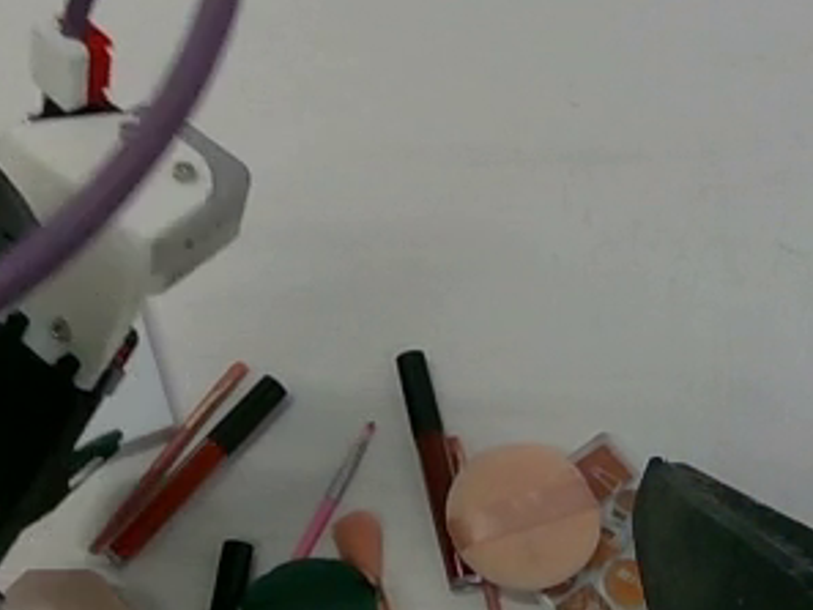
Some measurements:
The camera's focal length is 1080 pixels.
Input: Would a finger opening of 30 millimetres be too small for the pink compact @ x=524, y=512?
(A) Yes
(B) No
Output: (A)
Input: Toward the palette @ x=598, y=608, does the pink compact need to move up or down in the image?
(A) down
(B) up
Output: (A)
Input: Horizontal centring check: should the palette move left or right, with the camera held still?
(A) left
(B) right
Output: (A)
